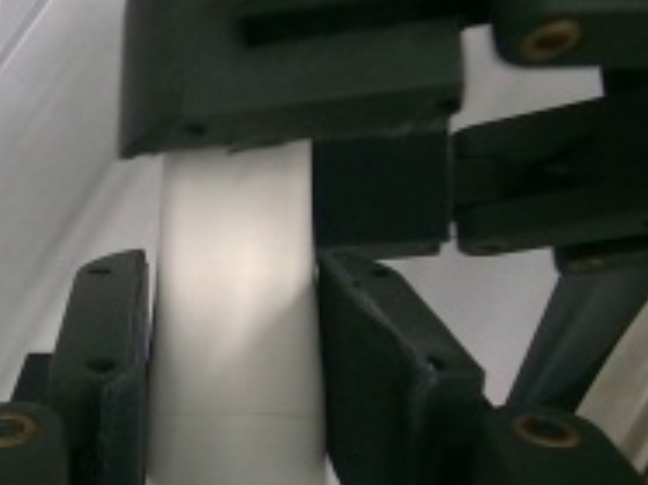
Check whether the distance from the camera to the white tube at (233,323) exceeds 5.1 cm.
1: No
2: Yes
2

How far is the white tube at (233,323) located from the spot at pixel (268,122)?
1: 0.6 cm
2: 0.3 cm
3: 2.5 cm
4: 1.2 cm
3

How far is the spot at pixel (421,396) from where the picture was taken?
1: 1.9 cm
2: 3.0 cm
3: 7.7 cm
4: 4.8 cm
3

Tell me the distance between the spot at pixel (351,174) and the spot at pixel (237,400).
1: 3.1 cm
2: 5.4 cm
2

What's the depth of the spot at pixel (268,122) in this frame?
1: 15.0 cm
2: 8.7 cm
2

